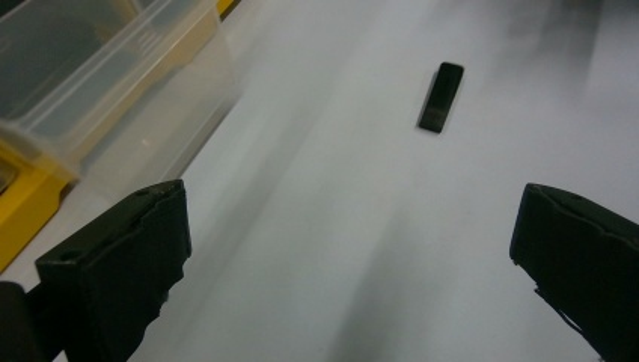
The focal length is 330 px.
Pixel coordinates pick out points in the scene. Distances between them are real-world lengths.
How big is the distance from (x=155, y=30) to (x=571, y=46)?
303 mm

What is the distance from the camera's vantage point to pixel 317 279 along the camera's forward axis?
7.25 inches

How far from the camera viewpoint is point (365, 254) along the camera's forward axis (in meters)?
0.190

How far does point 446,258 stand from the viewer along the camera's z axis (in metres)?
0.186

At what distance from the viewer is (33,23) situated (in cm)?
17.7

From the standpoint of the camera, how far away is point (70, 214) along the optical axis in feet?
0.700

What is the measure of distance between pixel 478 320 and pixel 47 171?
0.264 metres

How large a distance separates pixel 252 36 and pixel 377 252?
217mm

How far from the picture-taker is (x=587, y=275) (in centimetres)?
6.0

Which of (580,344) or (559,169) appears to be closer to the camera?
(580,344)

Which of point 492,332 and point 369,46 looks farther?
point 369,46

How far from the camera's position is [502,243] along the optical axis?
188mm

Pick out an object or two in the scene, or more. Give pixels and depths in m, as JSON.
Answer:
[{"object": "bar", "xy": [440, 95], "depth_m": 0.232}]

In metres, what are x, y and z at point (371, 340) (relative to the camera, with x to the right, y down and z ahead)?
(0.027, 0.082, 0.168)

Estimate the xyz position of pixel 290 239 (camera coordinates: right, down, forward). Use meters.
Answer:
(-0.018, 0.034, 0.196)

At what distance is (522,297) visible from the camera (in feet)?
0.571

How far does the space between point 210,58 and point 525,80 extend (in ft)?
0.762

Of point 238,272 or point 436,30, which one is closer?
point 238,272
